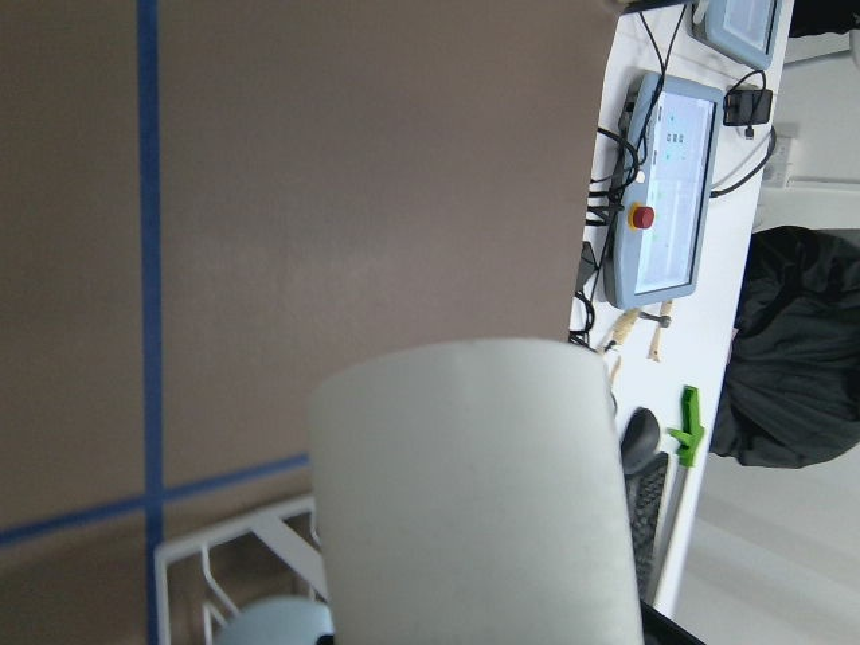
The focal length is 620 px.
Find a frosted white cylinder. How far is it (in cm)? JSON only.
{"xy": [466, 464], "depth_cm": 10.1}
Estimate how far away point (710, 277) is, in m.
1.050
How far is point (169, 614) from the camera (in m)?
0.384
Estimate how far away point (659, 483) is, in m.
1.064
